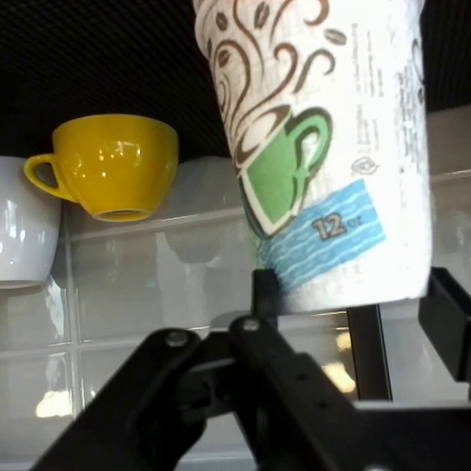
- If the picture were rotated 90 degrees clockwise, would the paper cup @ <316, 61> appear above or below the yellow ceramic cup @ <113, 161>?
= below
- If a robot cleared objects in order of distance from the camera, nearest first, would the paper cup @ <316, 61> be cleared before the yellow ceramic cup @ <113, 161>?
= yes
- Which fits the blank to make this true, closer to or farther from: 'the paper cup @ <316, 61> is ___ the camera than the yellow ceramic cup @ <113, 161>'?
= closer to
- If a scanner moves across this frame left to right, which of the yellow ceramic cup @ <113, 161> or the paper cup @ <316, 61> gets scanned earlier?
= the yellow ceramic cup
